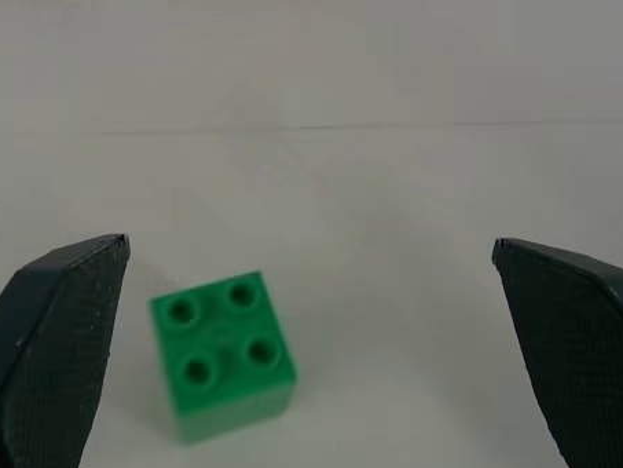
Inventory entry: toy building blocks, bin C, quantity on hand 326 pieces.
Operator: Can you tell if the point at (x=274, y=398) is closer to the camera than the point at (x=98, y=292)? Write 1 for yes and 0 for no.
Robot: 0
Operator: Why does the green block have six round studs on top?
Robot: It actually has four round studs on top, not six.
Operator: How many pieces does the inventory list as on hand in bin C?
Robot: The inventory lists 326 pieces on hand in bin C.
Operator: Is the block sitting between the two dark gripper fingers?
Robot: Yes, it sits between them, nearer the left one.
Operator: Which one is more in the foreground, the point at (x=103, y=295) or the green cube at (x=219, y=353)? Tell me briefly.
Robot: Closer: the point at (x=103, y=295)
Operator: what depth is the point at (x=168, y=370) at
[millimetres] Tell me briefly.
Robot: Its depth is about 138 mm.
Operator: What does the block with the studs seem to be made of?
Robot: It seems to be made of plastic.
